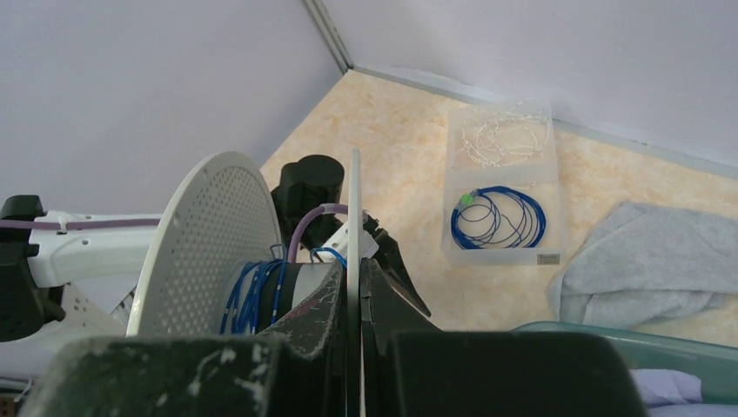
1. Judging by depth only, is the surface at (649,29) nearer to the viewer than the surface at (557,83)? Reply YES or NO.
YES.
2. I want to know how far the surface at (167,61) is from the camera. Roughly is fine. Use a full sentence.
The distance from the camera to the surface at (167,61) comes out to 725 mm.
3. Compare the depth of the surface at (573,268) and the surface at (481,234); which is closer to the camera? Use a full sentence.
The nearer to the camera, of the surface at (573,268) and the surface at (481,234), is the surface at (573,268).
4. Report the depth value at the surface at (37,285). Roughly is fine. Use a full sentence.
The picture puts the surface at (37,285) at a depth of 356 mm.
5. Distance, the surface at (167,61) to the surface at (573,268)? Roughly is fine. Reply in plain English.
Straight-line distance, the surface at (167,61) to the surface at (573,268): 797 mm.
